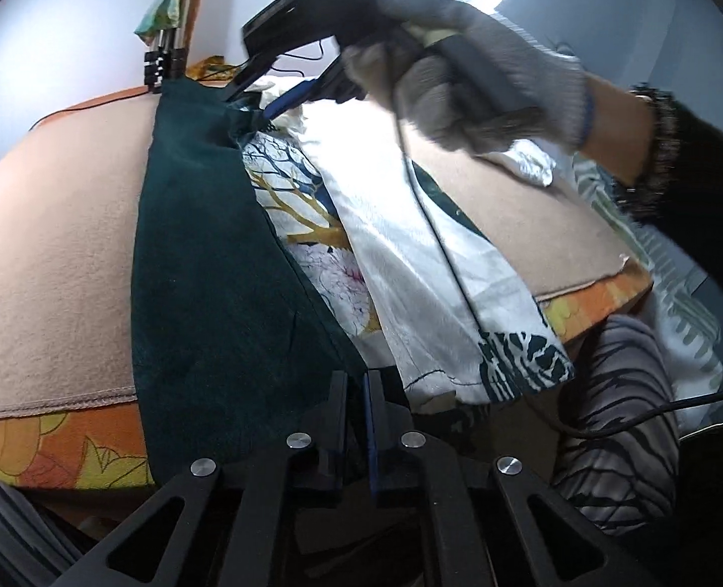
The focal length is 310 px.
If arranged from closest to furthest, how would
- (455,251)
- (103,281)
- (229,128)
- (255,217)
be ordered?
(103,281) < (255,217) < (455,251) < (229,128)

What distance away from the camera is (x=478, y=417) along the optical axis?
145 mm

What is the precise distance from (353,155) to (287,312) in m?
0.19

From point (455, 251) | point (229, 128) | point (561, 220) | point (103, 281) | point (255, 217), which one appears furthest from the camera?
point (561, 220)

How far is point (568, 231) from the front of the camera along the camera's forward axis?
0.36 m

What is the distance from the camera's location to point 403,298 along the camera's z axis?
171 mm

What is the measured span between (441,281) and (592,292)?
222 mm

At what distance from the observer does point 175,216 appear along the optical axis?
161 mm

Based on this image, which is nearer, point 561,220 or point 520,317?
point 520,317

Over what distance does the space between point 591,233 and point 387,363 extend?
481 millimetres

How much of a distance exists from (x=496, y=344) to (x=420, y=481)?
5.16 inches

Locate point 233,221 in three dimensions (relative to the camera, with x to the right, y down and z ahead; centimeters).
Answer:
(-7.5, -4.3, 16.9)

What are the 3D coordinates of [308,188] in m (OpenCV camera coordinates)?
(-0.039, -0.078, 0.219)

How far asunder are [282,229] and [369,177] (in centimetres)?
10.8

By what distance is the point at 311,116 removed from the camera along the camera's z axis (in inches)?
12.66

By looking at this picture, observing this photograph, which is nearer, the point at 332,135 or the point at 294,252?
the point at 294,252

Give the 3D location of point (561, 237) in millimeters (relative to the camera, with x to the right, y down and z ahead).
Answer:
(256, -73, 333)

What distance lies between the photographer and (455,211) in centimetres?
25.7

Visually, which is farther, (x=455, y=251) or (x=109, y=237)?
(x=455, y=251)

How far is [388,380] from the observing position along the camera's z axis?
0.14 m

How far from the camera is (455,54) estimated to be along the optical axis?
0.14 m

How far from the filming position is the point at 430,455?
6.8cm

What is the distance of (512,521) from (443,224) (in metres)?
0.22
